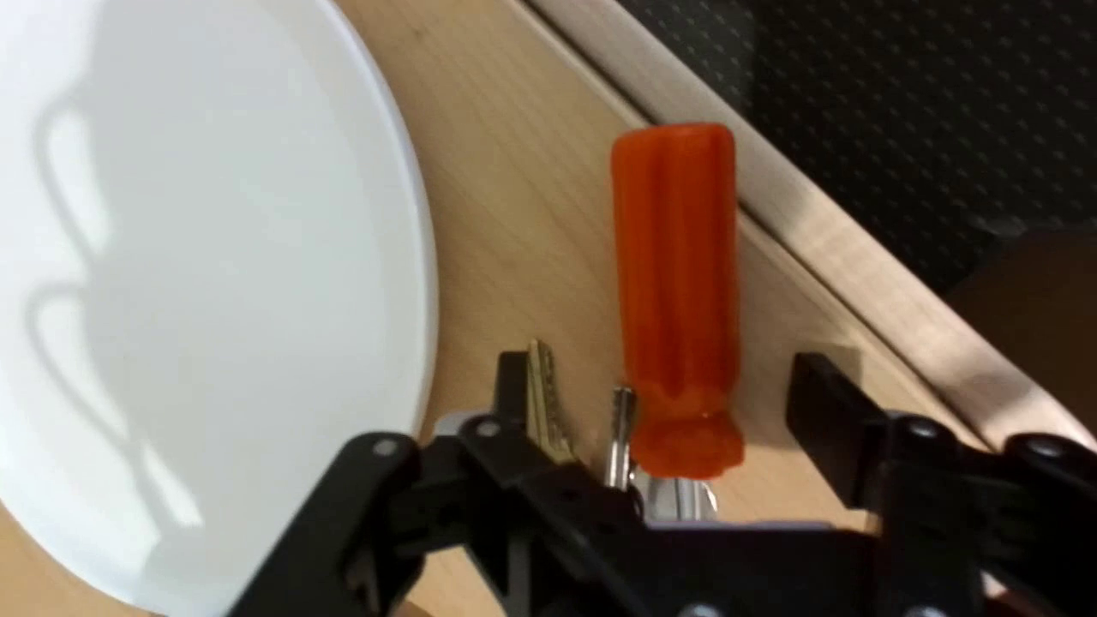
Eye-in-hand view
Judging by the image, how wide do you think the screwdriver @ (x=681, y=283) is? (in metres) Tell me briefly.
The screwdriver @ (x=681, y=283) has a width of 0.030 metres.

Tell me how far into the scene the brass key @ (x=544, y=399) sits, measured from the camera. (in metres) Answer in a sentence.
The z-distance from the camera to the brass key @ (x=544, y=399) is 0.181 metres.

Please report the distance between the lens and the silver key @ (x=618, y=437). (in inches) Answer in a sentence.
Looking through the camera, the silver key @ (x=618, y=437) is about 7.0 inches away.

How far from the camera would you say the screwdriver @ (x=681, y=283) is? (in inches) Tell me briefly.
The screwdriver @ (x=681, y=283) lies at roughly 6.1 inches from the camera.

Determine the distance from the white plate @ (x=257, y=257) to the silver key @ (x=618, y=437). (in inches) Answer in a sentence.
In the real scene, the white plate @ (x=257, y=257) and the silver key @ (x=618, y=437) are separated by 5.4 inches, point to point.

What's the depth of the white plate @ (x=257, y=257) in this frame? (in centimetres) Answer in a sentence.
Measured from the camera, the white plate @ (x=257, y=257) is 21.6 centimetres away.

